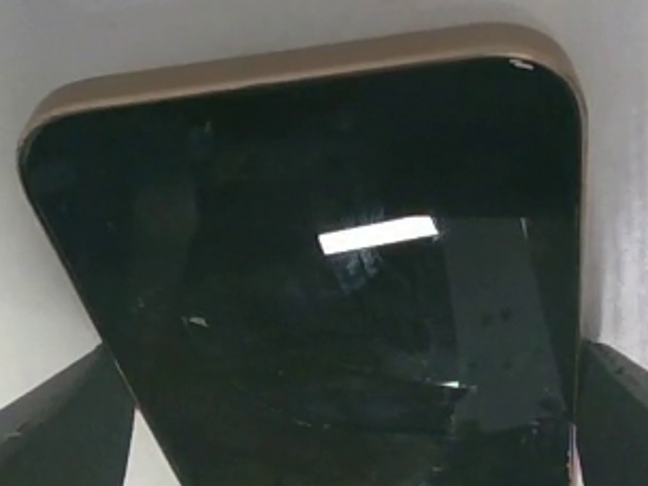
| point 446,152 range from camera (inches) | 4.2 |
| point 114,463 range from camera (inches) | 5.3 |
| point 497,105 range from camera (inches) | 4.1 |
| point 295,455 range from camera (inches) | 5.9 |
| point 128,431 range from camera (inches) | 5.6 |
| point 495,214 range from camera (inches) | 4.5 |
